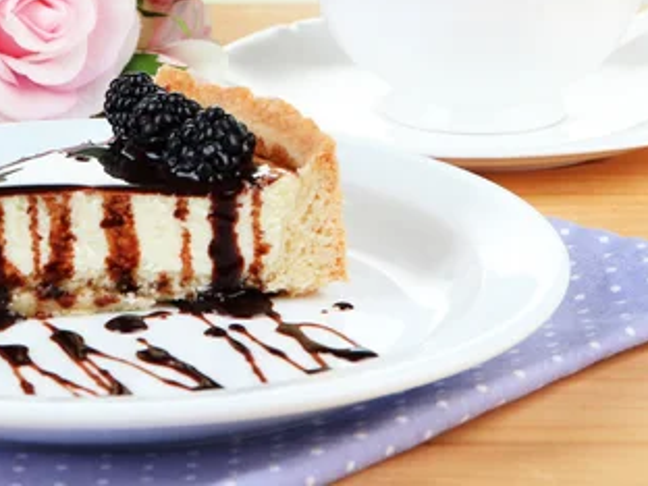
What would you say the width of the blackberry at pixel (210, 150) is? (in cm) A gripper closing on the blackberry at pixel (210, 150) needs an opening of about 2.2 centimetres.
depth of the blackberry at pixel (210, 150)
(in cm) The z-distance from the camera to the blackberry at pixel (210, 150) is 58.8 centimetres.
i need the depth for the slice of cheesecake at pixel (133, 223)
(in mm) The slice of cheesecake at pixel (133, 223) is at a depth of 595 millimetres.
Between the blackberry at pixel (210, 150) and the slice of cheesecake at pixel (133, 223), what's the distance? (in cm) Going straight from the blackberry at pixel (210, 150) to the slice of cheesecake at pixel (133, 223) covers 2.6 centimetres.
